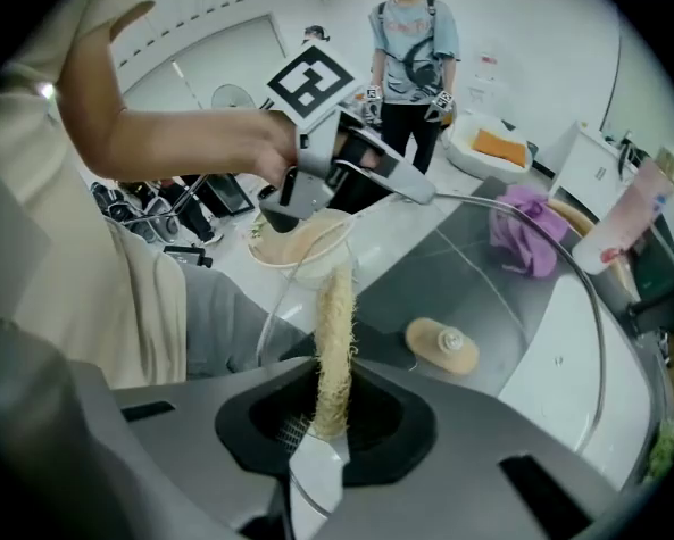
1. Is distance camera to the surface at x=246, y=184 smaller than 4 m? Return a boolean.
True
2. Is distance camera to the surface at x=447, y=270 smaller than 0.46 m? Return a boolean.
True
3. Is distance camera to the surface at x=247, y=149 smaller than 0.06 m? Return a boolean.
False
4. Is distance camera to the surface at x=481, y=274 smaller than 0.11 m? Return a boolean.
False
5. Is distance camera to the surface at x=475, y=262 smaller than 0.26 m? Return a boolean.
True
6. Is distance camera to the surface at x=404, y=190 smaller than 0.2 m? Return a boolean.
True
